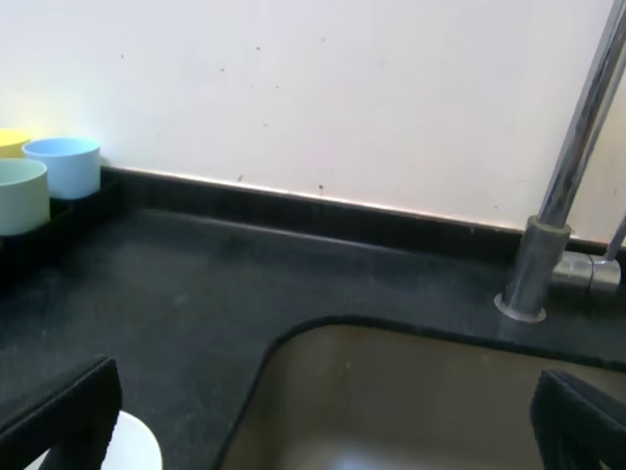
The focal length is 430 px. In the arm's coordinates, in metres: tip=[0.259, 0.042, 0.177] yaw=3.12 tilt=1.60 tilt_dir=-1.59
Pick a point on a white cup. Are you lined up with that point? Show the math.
White cup: pixel (124, 448)
Going straight down, the gripper lands: below the picture
Gap right in the picture ~ -0.109 m
Gap up in the picture ~ 0.085 m
Picture right, in the arm's axes = (cos(yaw), sin(yaw)) = (cos(3.12), sin(3.12)) = (-1.000, 0.022)
Picture up, in the arm's axes = (-sin(yaw), cos(yaw)) = (-0.022, -1.000)
Move = gap right * picture right + gap up * picture up = -0.109 * (-1.000, 0.022) + 0.085 * (-0.022, -1.000) = (0.107, -0.087) m
New position = tip + move = (0.259, 0.042) + (0.107, -0.087) = (0.366, -0.045) m
Distance to move = sqrt(0.107**2 + (-0.087)**2) = 0.138 m
Lined up (within 0.02 m)? 0.138 >= 0.02, so no
